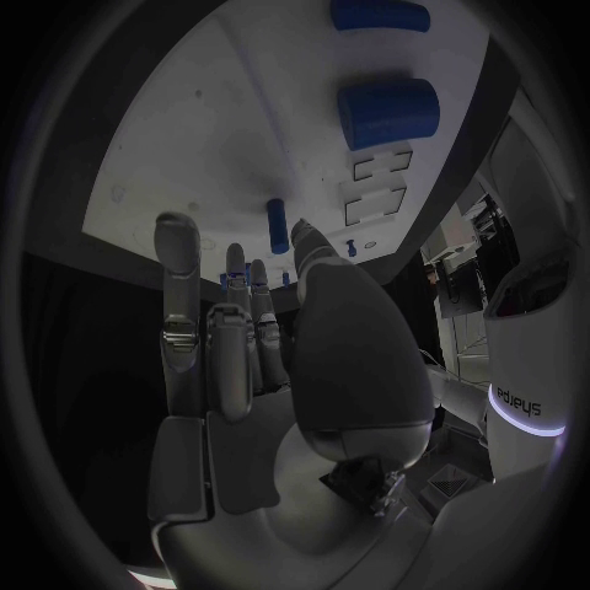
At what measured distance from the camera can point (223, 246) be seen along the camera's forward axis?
0.204 meters

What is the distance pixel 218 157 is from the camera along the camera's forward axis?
0.307ft

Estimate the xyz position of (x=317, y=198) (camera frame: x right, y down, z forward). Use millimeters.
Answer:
(28, -82, 164)

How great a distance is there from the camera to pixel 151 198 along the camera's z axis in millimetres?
101

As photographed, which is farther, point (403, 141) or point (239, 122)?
point (403, 141)

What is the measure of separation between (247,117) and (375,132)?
0.075 metres

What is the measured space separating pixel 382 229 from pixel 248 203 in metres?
0.198

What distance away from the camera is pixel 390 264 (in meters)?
0.432

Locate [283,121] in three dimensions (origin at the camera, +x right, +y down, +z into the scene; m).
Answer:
(-0.005, -0.093, 0.087)

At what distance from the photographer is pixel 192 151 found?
8.3cm

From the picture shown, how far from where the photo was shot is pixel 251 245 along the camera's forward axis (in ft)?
0.717

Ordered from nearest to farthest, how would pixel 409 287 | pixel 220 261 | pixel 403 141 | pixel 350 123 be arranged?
1. pixel 350 123
2. pixel 403 141
3. pixel 220 261
4. pixel 409 287

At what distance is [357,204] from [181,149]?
0.510ft

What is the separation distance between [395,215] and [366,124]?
172 mm

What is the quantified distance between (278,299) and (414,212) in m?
0.436

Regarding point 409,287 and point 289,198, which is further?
point 409,287

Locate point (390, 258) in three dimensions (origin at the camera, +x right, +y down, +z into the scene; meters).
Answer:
(0.258, -0.074, 0.382)

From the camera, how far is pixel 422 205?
187mm

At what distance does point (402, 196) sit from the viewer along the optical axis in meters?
0.138

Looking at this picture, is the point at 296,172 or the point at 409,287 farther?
the point at 409,287

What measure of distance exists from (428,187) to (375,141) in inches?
5.95

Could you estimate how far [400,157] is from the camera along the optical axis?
0.345 ft

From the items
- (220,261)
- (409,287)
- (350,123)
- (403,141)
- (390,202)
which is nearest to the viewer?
(350,123)
